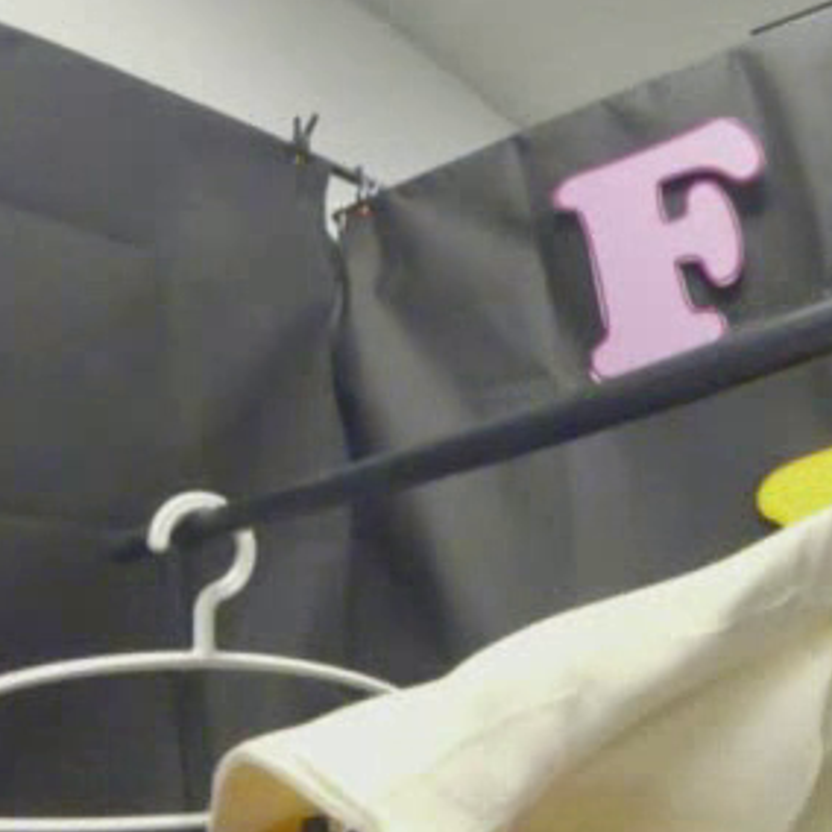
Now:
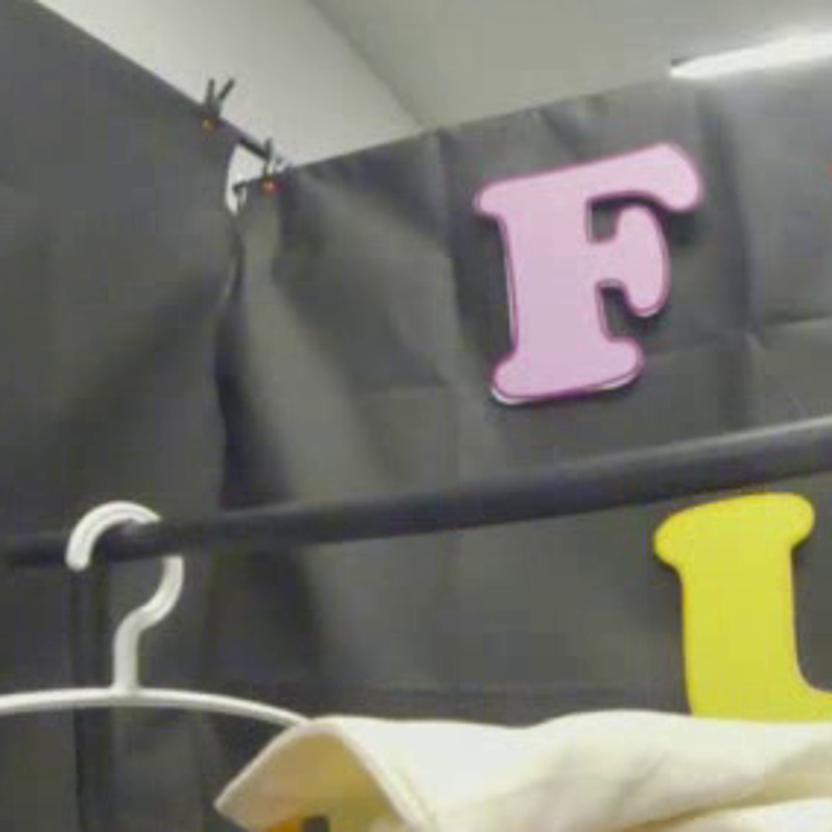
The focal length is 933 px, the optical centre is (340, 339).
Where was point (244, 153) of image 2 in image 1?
[338, 182]
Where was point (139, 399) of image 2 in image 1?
[265, 421]
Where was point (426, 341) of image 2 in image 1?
[525, 335]
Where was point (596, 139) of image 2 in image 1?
[657, 121]
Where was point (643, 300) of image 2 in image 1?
[721, 270]
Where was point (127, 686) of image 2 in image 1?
[205, 650]
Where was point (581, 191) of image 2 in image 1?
[651, 174]
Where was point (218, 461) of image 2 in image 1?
[350, 473]
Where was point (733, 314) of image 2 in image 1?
[808, 272]
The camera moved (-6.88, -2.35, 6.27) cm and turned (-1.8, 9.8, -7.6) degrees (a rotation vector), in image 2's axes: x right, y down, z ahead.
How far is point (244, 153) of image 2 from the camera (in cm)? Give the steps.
Match in image 1: (338, 182)
Lens distortion: too large to triangulate
Estimated depth ≈ 158.9 cm
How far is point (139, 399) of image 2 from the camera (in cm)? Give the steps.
Match in image 1: (265, 421)
Lens distortion: too large to triangulate
Estimated depth ≈ 111.6 cm
